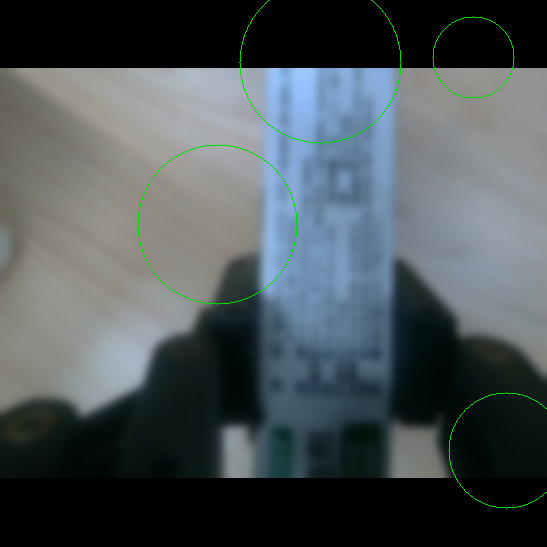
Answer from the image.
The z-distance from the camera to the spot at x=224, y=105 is 0.19 meters.
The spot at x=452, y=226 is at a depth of 0.19 meters.
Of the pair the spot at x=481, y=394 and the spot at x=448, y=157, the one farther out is the spot at x=448, y=157.
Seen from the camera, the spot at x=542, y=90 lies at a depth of 0.19 meters.
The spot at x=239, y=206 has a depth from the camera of 0.19 meters.
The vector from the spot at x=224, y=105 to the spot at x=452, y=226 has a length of 0.12 meters.
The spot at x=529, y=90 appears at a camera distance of 0.19 meters.
